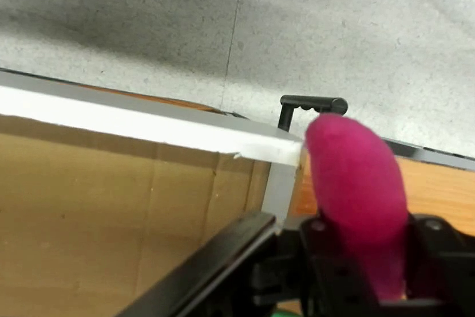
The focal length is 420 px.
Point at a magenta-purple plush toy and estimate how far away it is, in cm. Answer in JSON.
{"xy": [356, 180], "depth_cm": 13.8}
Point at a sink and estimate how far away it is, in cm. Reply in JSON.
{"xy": [84, 114], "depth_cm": 19.5}
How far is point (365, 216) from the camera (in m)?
0.13
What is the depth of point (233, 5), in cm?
76.1
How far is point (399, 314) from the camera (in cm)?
9.0
